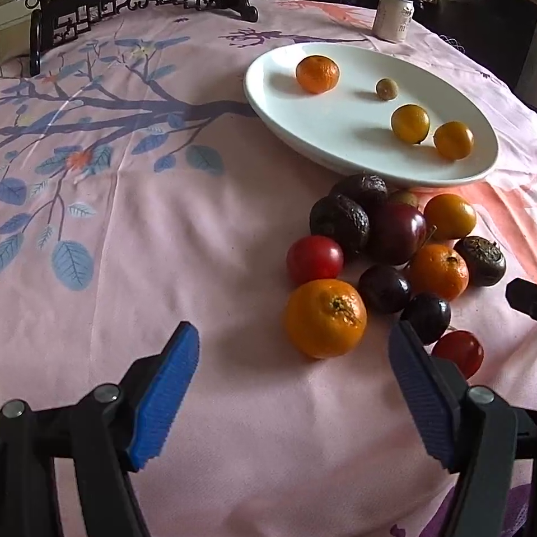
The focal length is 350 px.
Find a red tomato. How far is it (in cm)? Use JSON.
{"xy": [315, 256], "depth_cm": 18.3}
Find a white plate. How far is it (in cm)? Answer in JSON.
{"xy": [340, 127], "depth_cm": 29.9}
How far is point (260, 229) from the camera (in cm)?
22.1
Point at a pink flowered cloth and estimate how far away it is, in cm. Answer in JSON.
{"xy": [101, 201], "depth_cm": 21.7}
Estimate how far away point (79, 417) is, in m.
0.060
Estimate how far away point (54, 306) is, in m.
0.162
